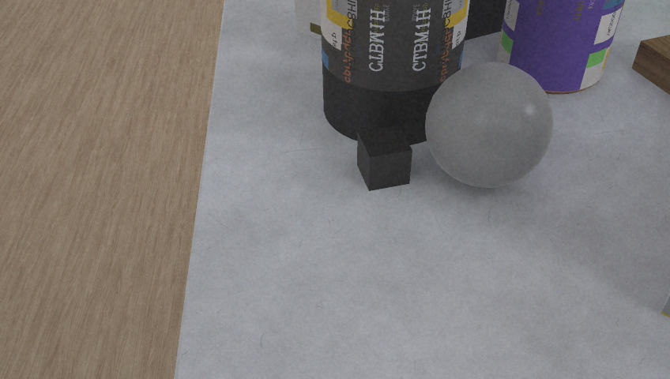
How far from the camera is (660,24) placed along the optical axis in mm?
503

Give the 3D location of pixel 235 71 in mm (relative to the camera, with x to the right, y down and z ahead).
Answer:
(-74, -87, 456)

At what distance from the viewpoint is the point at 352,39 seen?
1.132 feet

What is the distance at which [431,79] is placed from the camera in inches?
14.13

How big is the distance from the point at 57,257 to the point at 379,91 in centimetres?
141.0

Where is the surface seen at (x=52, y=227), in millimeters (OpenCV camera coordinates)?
(-744, 101, 1629)

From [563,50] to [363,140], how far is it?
0.155 m

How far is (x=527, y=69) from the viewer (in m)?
0.420

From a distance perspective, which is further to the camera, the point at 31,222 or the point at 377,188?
the point at 31,222

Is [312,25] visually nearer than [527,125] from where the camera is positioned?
No

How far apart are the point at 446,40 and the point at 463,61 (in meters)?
0.121

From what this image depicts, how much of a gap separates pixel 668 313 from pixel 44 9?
9.374 feet

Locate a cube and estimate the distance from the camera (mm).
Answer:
(384, 157), 340 mm

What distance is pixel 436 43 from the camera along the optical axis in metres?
0.344

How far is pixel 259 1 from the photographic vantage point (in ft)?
1.797

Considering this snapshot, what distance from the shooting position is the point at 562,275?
30.4cm

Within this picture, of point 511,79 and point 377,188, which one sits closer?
point 511,79

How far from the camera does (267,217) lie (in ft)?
1.109
